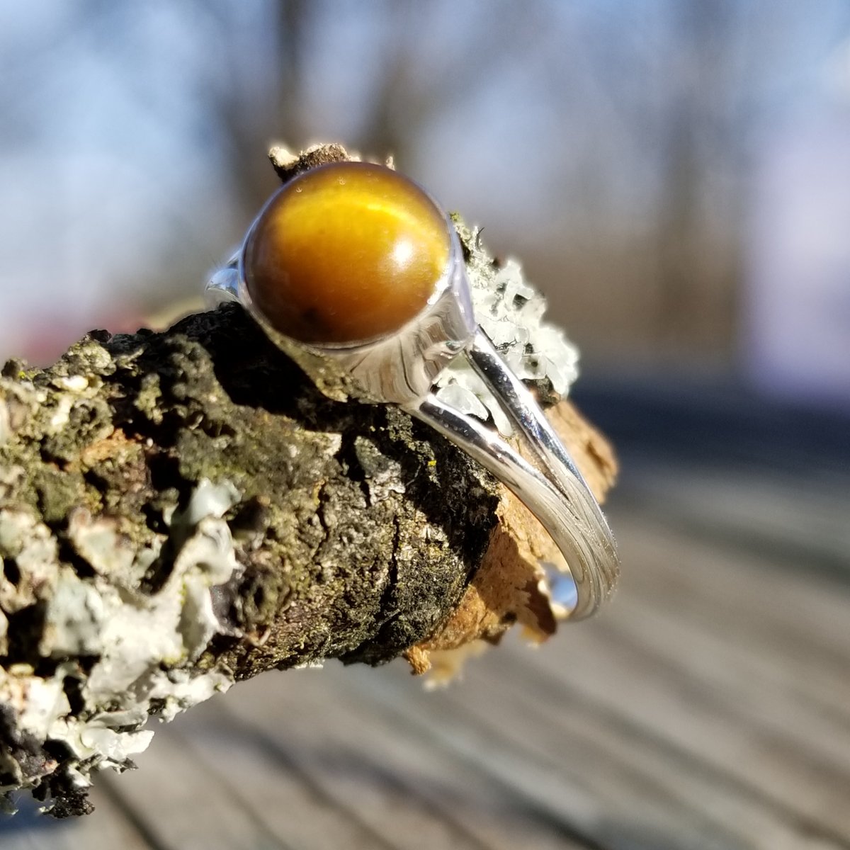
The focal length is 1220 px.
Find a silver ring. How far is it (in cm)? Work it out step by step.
Location: (420, 370)
Endpoints: (267, 203), (617, 577)
Span in the image = √((617 - 267)² + (577 - 203)²) = 512 px
True span ≈ 2.5 cm
Depth = focal length · true span / span in the image = 1220 · 2.5 / 512 = 6.0 cm
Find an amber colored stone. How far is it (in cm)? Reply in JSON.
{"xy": [345, 254], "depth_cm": 5.5}
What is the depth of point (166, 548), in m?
0.06
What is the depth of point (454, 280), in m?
0.06
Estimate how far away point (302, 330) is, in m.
0.06
